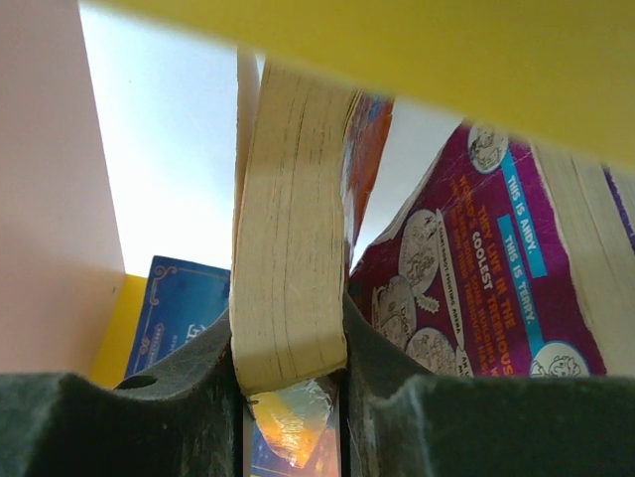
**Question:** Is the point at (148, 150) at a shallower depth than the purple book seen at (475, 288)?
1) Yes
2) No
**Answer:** 2)

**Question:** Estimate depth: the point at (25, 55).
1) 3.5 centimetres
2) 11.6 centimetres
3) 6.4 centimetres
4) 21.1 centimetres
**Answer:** 4)

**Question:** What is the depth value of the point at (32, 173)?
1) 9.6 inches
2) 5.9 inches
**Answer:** 1)

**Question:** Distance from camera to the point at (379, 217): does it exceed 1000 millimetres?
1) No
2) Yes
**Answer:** 1)

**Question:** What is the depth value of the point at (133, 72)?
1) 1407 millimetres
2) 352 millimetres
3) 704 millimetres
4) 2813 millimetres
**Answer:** 2)

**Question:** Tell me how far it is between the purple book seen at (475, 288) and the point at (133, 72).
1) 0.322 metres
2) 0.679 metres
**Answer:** 1)

